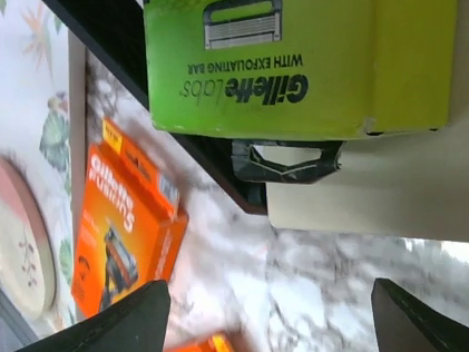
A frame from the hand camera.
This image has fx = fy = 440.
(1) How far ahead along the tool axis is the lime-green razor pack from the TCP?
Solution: 2.9 centimeters
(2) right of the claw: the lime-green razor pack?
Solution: yes
